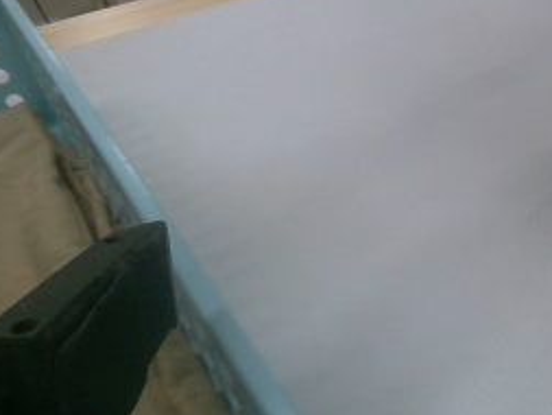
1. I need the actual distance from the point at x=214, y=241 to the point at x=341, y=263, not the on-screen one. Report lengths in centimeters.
Approximately 6.3 cm
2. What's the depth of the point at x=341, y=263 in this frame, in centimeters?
Approximately 22.3 cm
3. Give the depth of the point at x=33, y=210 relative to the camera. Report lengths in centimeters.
Approximately 19.9 cm
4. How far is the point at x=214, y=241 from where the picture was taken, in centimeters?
Approximately 23.9 cm
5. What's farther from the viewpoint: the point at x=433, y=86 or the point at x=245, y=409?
The point at x=433, y=86
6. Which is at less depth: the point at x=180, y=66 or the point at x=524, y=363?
The point at x=524, y=363
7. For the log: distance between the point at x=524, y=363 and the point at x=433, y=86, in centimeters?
Approximately 20.1 cm
